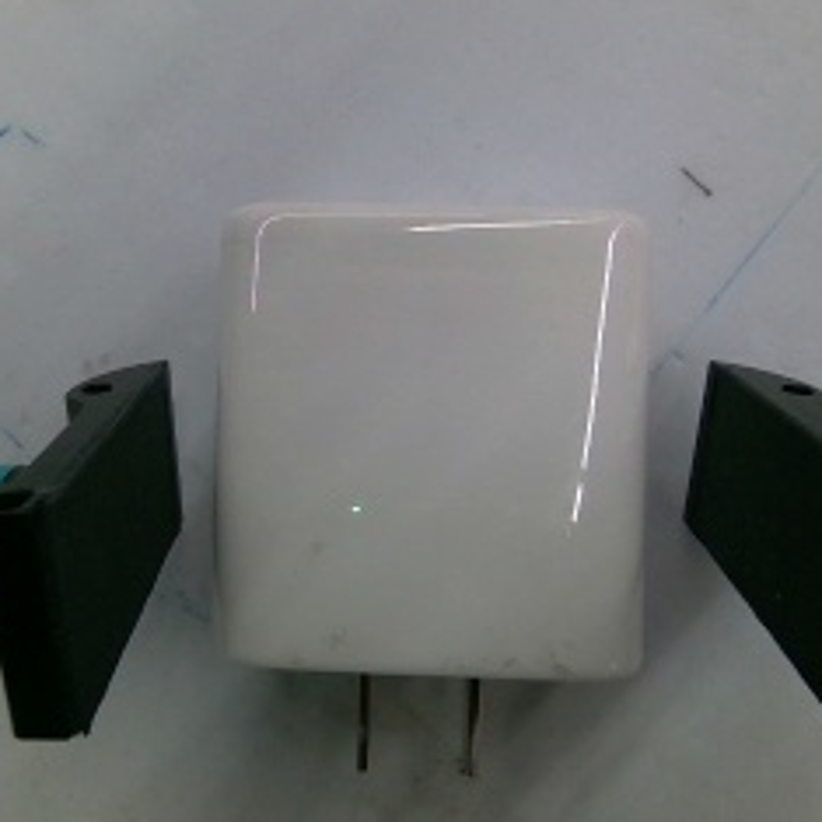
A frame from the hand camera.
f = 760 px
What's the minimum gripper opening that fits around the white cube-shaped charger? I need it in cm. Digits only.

4.5

